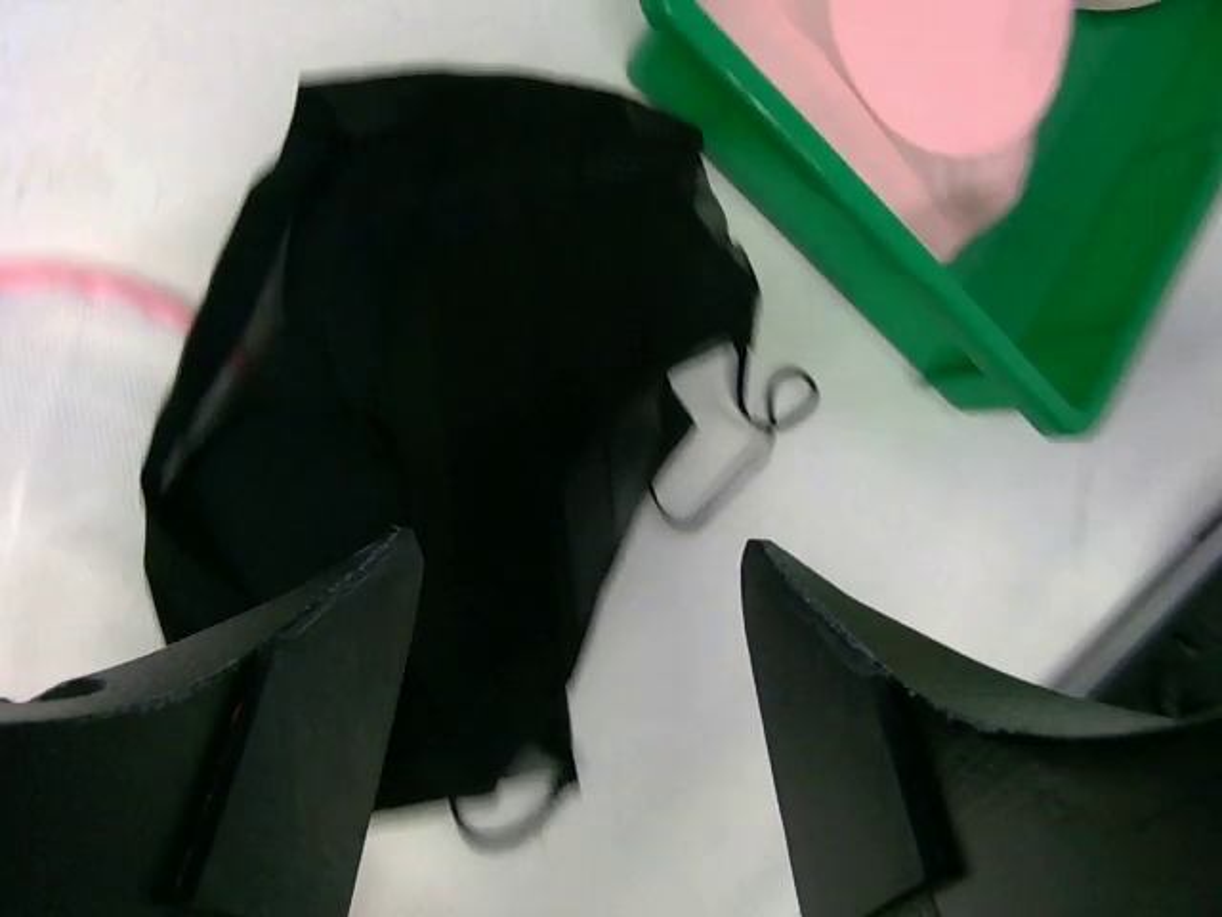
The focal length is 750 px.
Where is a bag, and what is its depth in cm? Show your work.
Position in the image: (468, 276)
Edge pixels: (197, 322), (634, 508)
Size in pixels = √((634 - 197)² + (508 - 322)²) = 475 px
True size ≈ 15.6 cm
Distance = focal length · true size / size in pixels = 750 · 15.6 / 475 = 24.6 cm
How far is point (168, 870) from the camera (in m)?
0.069
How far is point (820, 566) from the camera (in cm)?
32.5
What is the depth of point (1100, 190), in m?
0.376
